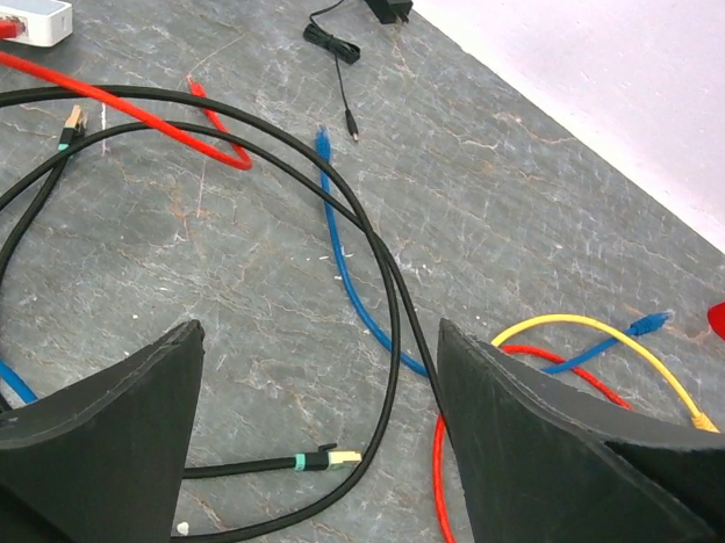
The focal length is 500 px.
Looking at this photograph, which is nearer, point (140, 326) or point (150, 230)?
point (140, 326)

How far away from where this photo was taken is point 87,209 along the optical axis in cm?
35.1

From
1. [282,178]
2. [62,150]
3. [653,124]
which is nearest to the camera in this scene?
[62,150]

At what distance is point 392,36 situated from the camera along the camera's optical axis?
564 mm

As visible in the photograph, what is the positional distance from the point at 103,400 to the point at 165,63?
0.433m

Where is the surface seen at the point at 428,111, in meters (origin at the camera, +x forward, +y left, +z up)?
(0.524, -0.067, 0.165)

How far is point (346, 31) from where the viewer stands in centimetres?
54.2

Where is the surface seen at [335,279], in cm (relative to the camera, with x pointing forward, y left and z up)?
(39.4, 2.2, -0.6)

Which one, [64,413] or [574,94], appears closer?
[64,413]

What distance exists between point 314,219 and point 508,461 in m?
0.335

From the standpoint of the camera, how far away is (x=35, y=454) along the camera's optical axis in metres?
0.060

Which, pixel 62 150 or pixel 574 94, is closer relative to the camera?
pixel 62 150

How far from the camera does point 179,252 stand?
0.359 meters

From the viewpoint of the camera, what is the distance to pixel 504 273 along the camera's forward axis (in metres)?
0.456

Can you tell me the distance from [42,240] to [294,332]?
18.6cm

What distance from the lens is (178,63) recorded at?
44.3 centimetres

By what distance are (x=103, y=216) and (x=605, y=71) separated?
20.36 inches

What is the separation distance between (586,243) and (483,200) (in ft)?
0.370

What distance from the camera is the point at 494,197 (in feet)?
1.627

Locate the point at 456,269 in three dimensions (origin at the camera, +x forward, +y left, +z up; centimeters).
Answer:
(43.9, -7.9, 0.1)

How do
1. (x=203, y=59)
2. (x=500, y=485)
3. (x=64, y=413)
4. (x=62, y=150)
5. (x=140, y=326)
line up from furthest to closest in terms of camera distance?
(x=203, y=59), (x=62, y=150), (x=140, y=326), (x=500, y=485), (x=64, y=413)

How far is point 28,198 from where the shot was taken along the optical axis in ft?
1.113

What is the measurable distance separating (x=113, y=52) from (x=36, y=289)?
0.767 ft
